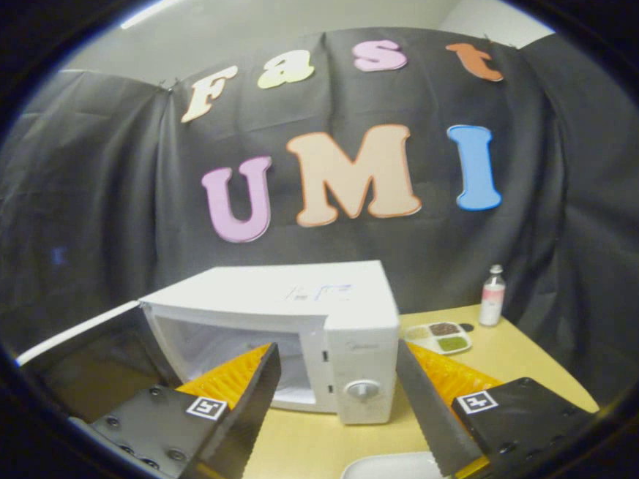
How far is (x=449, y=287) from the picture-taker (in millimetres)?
633

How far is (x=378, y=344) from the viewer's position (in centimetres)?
21.8

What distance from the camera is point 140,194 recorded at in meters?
0.777

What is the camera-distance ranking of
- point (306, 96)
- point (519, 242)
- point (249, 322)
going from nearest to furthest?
point (249, 322) < point (519, 242) < point (306, 96)

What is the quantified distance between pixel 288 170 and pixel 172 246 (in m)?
0.580

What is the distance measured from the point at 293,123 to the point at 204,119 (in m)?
0.403

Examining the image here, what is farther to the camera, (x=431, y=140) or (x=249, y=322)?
(x=431, y=140)

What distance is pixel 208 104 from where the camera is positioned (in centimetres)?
74.4

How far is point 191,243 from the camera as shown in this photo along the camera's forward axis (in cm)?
80.8

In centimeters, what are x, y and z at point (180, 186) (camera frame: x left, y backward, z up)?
(55.1, -79.0, 24.2)

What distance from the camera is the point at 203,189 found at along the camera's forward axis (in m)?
0.774

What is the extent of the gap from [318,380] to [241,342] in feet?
0.935

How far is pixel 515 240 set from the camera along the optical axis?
0.564 m

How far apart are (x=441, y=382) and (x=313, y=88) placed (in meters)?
0.886

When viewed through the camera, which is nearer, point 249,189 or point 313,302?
point 313,302

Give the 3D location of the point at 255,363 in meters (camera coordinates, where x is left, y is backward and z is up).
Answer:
(0.039, -0.116, -0.081)

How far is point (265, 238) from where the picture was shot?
74.2cm

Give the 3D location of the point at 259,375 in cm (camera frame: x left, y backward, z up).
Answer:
(3.3, -10.1, -8.0)

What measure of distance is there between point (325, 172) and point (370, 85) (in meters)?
0.387

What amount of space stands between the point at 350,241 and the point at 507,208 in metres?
0.527

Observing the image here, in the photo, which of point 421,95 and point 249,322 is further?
point 421,95

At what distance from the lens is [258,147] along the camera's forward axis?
71.6cm

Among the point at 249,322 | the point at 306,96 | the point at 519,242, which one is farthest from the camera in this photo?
the point at 306,96
